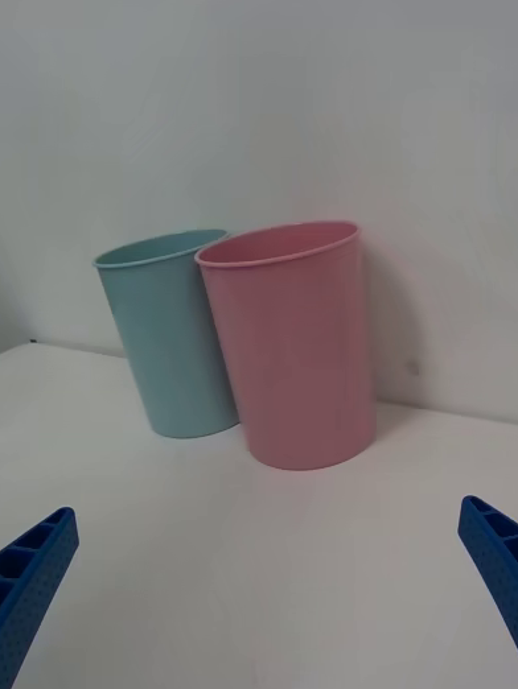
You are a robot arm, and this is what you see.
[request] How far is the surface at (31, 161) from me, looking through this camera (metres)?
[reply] 0.887 m
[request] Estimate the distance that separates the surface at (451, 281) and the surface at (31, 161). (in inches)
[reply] 28.5 in
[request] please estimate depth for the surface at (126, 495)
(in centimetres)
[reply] 54.1 cm
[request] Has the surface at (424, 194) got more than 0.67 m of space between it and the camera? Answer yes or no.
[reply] no
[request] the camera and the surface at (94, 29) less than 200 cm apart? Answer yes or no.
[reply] yes
